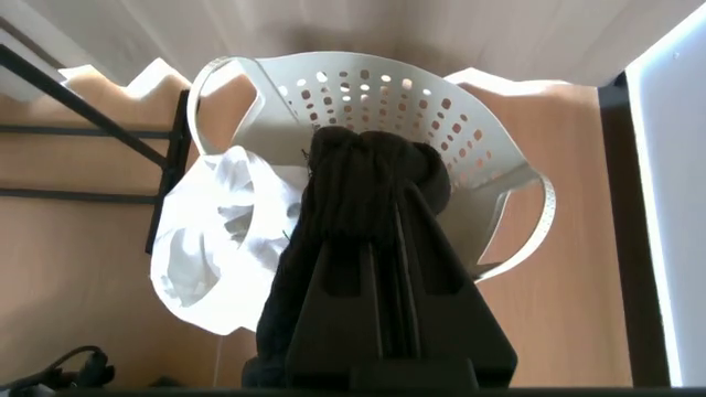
<question>Along the viewing direction, how far away is the surface at (462, 216) (mm)? Tell me briefly.</question>
<answer>Estimated at 567 mm.</answer>
<question>Please tell me the depth of the surface at (224, 17) as seen from the camera. I need it in mm. Tell me briefly.</question>
<answer>The depth is 721 mm.</answer>
<question>Camera-to-surface at (677, 358) range (mm)? Tell me briefly.</question>
<answer>I'd say 613 mm.</answer>
<question>How big is the depth gap between the surface at (84, 45) and the surface at (241, 206) (mm)? Tell me briefly.</question>
<answer>Looks like 288 mm.</answer>
<question>Please report the distance between the lens and the surface at (215, 239). I need it in mm. Tell me briefly.</question>
<answer>Approximately 441 mm.</answer>
<question>How much distance separates the camera from the surface at (458, 218) (mm)? Tell me briefly.</question>
<answer>The surface at (458, 218) sits about 576 mm away.</answer>
